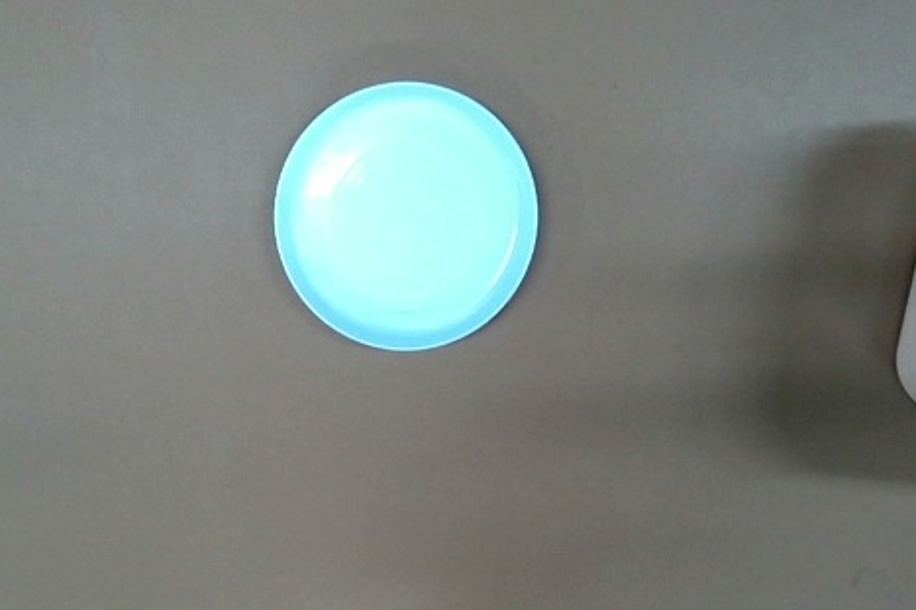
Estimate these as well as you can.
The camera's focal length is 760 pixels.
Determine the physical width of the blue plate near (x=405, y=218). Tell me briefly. The true width of the blue plate near (x=405, y=218) is 18.4 cm.
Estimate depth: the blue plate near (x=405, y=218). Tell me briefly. In this image, the depth of the blue plate near (x=405, y=218) is roughly 54.3 cm.
